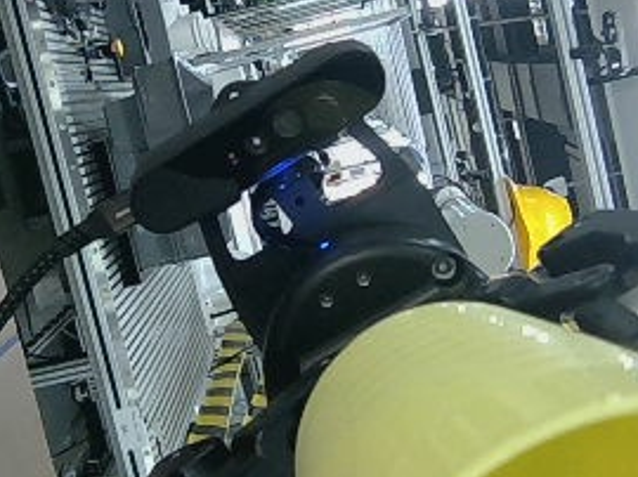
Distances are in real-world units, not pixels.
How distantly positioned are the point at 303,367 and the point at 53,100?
176.5 centimetres

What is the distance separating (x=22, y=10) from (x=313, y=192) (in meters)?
1.736

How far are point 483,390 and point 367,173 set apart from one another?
0.626ft

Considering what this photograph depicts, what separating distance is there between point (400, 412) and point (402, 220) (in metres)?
0.170

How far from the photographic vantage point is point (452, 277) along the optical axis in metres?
0.308

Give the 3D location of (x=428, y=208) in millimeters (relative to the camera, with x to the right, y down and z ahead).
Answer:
(34, -9, 340)

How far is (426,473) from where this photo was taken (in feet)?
0.446

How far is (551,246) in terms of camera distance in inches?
11.52

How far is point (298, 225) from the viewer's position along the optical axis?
0.319 metres

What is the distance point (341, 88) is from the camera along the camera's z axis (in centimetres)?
32.0

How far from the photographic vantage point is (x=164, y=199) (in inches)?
12.51

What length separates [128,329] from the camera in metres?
2.136

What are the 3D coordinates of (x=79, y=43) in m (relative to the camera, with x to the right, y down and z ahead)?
(-0.495, -0.403, 2.221)

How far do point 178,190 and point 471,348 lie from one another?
6.37 inches

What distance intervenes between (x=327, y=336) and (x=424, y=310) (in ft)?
0.316

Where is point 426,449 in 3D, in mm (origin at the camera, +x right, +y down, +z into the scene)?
(14, 27, 143)

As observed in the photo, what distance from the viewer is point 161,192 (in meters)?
0.316

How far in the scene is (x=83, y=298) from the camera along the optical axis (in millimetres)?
1995
